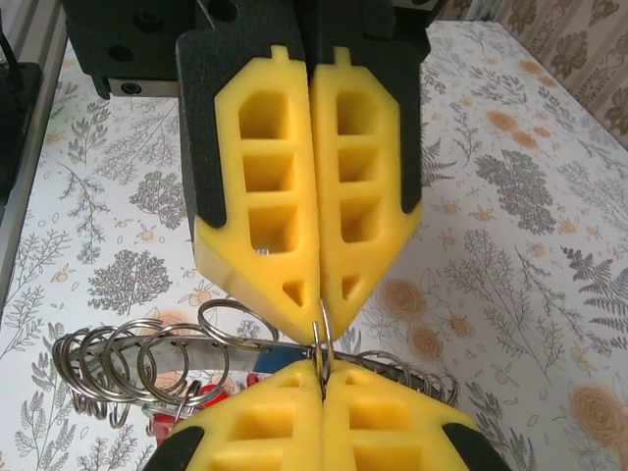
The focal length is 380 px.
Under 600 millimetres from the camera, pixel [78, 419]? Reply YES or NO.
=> YES.
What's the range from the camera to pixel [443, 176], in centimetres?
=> 43.2 centimetres.
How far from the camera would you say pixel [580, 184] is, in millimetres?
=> 455 millimetres.
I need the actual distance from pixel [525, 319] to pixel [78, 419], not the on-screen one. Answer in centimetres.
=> 35.5 centimetres.
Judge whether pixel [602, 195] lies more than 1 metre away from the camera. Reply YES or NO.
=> NO.
